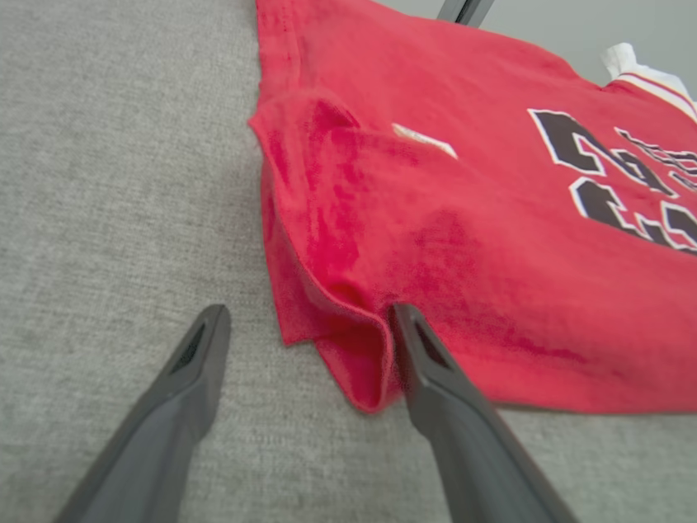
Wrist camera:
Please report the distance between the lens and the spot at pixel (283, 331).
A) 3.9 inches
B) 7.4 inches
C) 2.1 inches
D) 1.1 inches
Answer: A
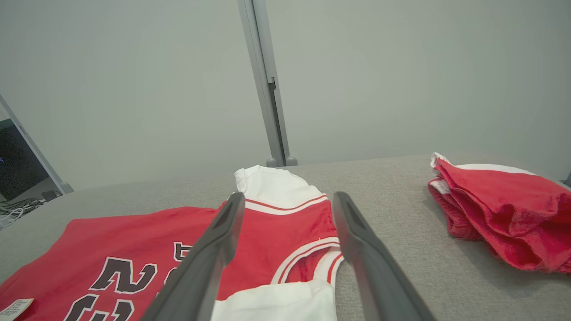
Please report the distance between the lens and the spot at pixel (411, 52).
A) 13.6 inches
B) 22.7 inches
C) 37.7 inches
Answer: B
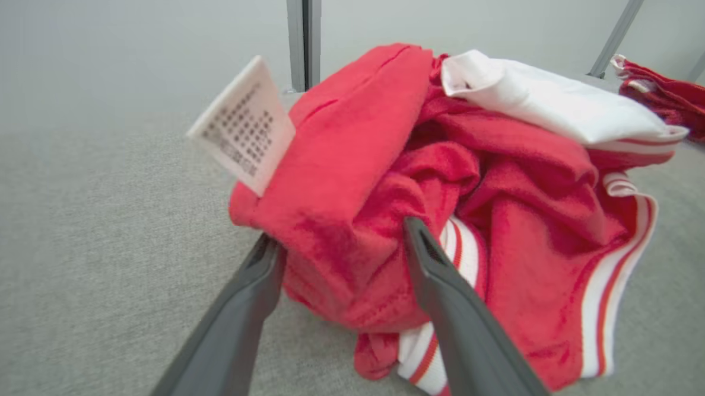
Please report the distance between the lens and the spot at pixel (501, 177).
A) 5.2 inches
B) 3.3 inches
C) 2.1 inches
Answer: A
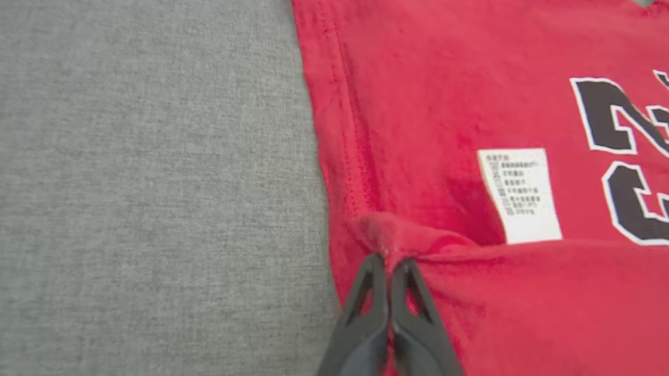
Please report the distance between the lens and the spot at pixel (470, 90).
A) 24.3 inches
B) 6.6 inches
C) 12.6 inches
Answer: B
